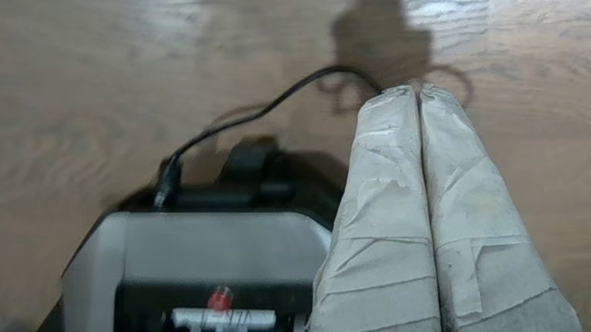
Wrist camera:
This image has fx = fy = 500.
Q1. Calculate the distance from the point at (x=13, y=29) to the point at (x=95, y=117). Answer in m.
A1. 0.174 m

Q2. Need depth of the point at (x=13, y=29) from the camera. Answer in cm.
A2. 82.5 cm

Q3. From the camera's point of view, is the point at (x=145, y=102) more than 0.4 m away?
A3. yep

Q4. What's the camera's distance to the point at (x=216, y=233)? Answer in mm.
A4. 587 mm

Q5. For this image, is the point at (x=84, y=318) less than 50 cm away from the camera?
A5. nope

